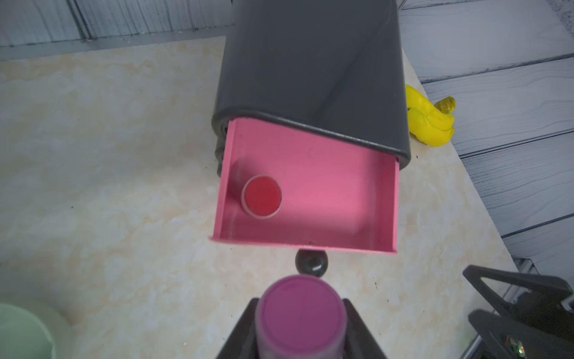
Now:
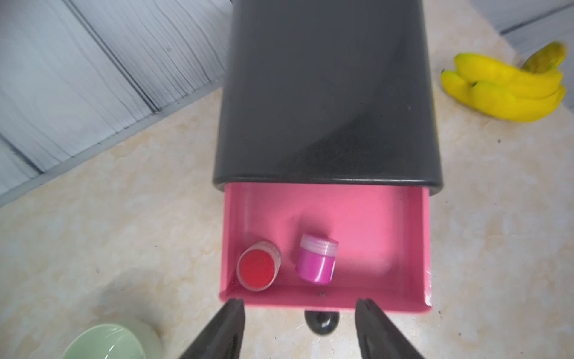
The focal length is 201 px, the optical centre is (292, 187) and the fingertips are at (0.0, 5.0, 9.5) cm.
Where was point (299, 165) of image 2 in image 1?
[308, 116]
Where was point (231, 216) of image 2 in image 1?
[233, 148]
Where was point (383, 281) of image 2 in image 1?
[355, 238]
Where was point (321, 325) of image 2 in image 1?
[312, 269]
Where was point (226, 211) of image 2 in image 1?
[229, 143]
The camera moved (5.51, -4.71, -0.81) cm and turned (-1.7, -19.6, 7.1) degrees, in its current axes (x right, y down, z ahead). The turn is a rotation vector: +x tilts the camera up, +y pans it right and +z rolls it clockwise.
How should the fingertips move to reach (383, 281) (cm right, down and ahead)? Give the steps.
In image 1: (355, 238)
Lens distortion: small
With the camera's turn undone = (355, 238) rotated by (1.7, 19.6, -7.1) degrees = (450, 227)
Parallax in x = 450 − 383 = 67 px
Pixels from centre = 450 − 292 = 158 px
Depth = (focal length × move right − pixels from centre × move ahead) / parallax = (201 × 5.51 − 158 × (-0.81)) / 67 = (1107.51 − (-127.98)) / 67 = 1235.49 / 67 = 18.4 cm
Right of the camera ≈ 8.4 cm
Down from the camera ≈ 8.1 cm
Offset = (right, down, depth) − fingertips = (8.4, 8.1, 18.4) − (0.0, 5.0, 9.5) = (8.4, 3.1, 8.9) cm
Is that point where the fingertips would close? no
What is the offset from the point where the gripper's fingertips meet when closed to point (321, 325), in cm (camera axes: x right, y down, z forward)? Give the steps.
In image 1: (312, 269)
Lens distortion: small
With the camera's turn undone = (312, 269) rotated by (1.7, 19.6, -7.1) degrees = (397, 263)
Parallax in x = 397 − 321 = 76 px
Pixels from centre = 397 − 292 = 105 px
Depth = (focal length × move right − pixels from centre × move ahead) / parallax = (201 × 5.51 − 105 × (-0.81)) / 76 = (1107.51 − (-85.05)) / 76 = 1192.56 / 76 = 15.7 cm
Right of the camera ≈ 2.3 cm
Down from the camera ≈ 10.1 cm
Offset = (right, down, depth) − fingertips = (2.3, 10.1, 15.7) − (0.0, 5.0, 9.5) = (2.3, 5.1, 6.2) cm
Is that point where the fingertips would close? no
